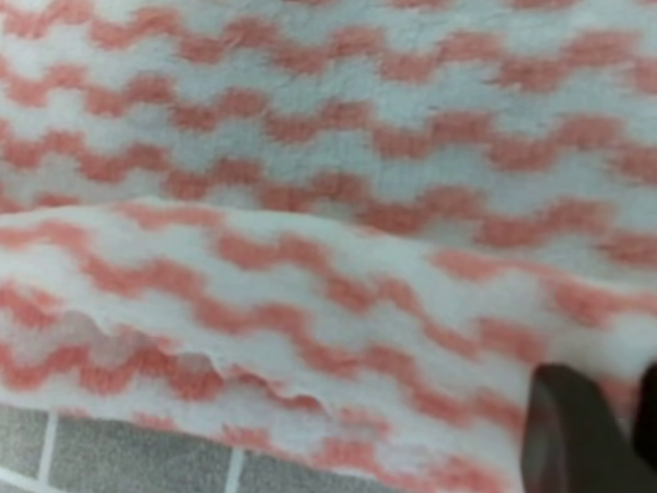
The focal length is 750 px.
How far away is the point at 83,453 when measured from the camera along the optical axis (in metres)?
0.180

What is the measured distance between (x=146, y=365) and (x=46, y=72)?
0.070 meters

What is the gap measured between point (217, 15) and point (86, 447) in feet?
0.344

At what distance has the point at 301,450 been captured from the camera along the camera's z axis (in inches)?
5.95

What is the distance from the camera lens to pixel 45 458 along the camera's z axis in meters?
0.184

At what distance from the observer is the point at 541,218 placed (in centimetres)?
14.7

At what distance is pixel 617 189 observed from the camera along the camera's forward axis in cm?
14.3

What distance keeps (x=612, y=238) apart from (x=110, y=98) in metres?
0.108

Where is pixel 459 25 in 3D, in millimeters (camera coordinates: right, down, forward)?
(25, -42, 147)

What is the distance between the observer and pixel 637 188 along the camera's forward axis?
5.61 inches

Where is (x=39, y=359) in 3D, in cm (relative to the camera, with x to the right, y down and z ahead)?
(-6.3, 2.4, 16.3)

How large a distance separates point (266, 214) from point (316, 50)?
0.035 metres

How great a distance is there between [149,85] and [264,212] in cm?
3.9

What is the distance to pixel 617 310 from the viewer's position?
0.422ft

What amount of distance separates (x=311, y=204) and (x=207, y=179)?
2.4cm

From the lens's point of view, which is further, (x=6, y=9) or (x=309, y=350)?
(x=6, y=9)

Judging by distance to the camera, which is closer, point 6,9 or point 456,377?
point 456,377

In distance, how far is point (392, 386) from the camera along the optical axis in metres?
0.141

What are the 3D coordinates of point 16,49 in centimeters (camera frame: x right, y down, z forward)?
(-7.1, -4.5, 17.2)

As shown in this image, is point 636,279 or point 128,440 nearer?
point 636,279

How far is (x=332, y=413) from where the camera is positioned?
0.480 ft
